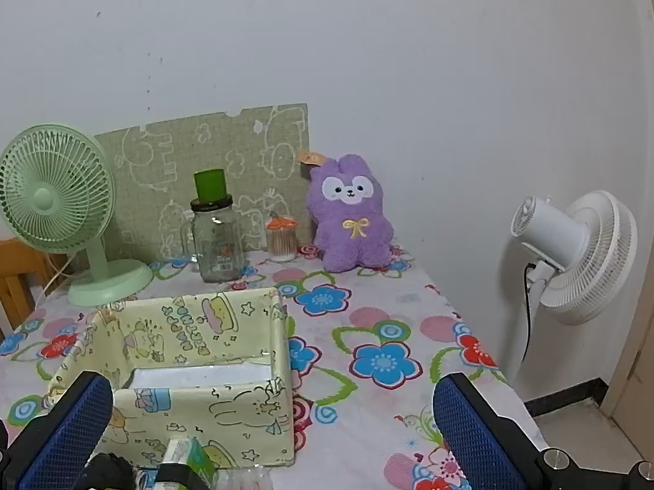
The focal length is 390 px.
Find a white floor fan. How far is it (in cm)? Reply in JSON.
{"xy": [583, 247], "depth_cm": 57.0}
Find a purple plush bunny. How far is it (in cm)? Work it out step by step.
Location: (354, 236)
Edges: (315, 220), (382, 207)
Span in pixels = √((382 − 315)² + (220 − 207)²) = 68 px
Real span ≈ 11.9 cm
Distance = focal length × real span ÷ span in pixels = 390 × 11.9 ÷ 68 = 68.2 cm
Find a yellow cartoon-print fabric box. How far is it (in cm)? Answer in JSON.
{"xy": [200, 366], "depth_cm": 41.7}
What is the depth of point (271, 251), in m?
0.72
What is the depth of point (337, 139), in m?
0.71
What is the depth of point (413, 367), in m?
0.39
